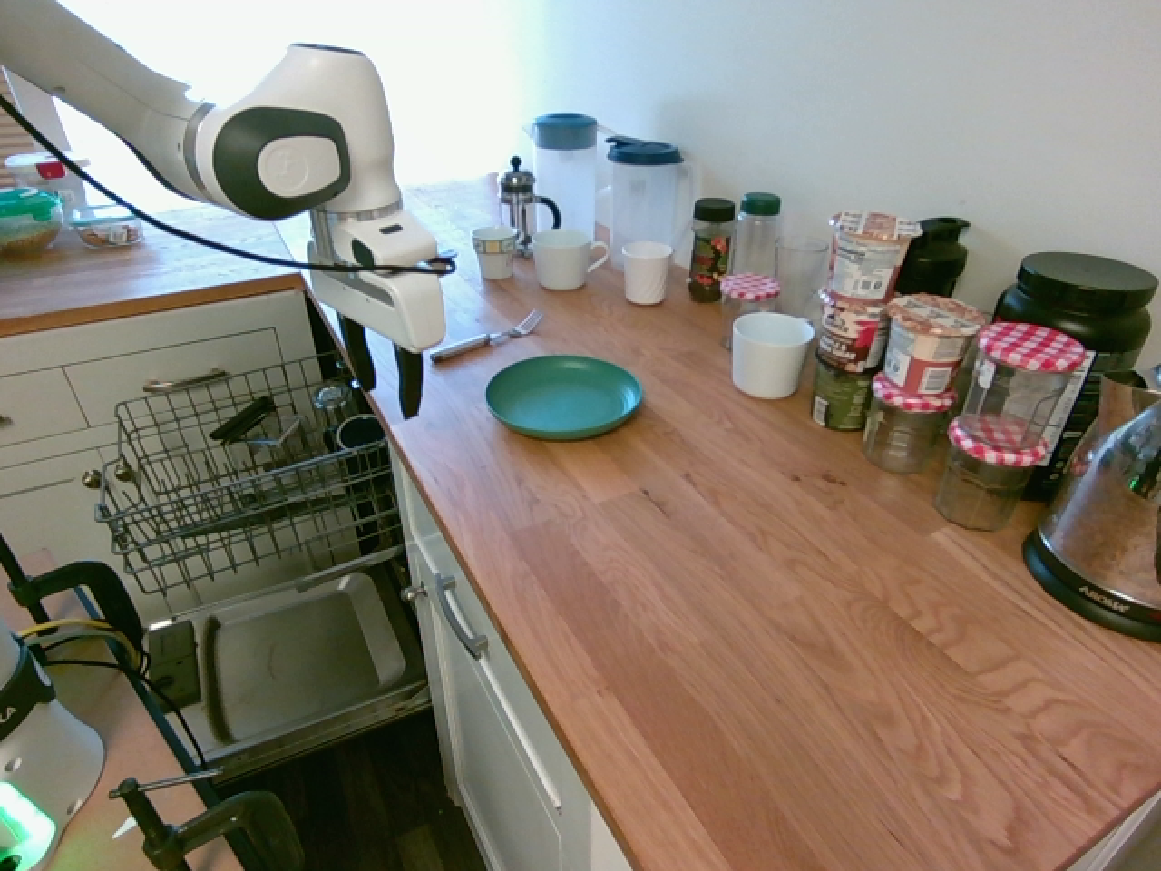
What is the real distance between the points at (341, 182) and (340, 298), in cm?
16.7
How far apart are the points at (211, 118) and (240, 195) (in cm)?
5.9
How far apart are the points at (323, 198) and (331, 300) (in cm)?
18.0
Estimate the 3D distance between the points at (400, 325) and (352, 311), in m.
0.091
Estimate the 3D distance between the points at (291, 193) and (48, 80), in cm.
18.0
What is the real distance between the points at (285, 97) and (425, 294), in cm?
19.0
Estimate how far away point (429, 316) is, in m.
0.656
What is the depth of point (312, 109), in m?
0.566
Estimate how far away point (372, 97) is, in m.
0.601
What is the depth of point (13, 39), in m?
0.465
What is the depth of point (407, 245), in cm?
63.2
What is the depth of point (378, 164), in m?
0.625
